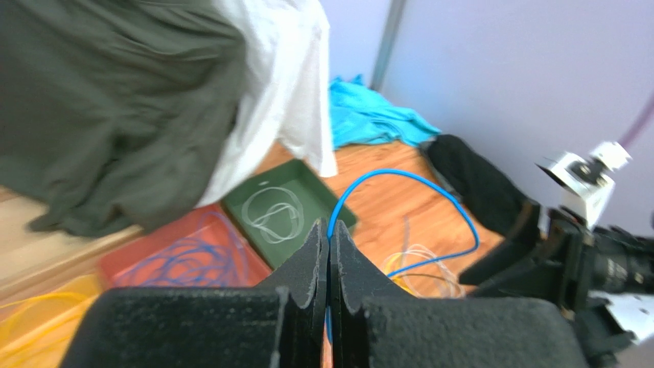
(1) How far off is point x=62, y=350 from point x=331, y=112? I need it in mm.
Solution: I'd say 710 mm.
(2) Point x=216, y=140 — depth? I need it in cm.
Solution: 45.3 cm from the camera.
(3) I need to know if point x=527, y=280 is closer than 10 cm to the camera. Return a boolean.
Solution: False
